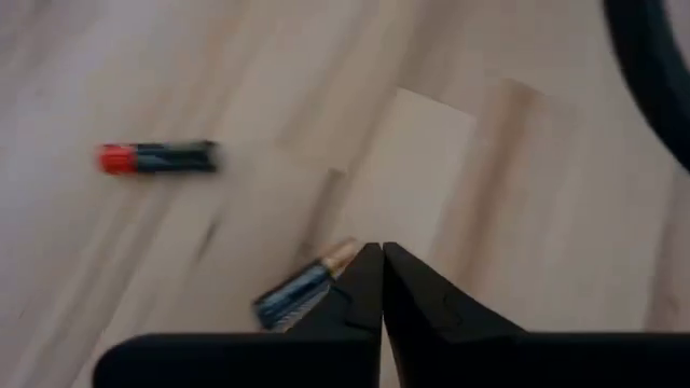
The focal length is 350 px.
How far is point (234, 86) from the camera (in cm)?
17.0
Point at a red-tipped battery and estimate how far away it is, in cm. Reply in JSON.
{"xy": [149, 157], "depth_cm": 15.4}
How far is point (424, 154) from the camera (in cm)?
16.3
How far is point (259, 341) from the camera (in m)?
0.034
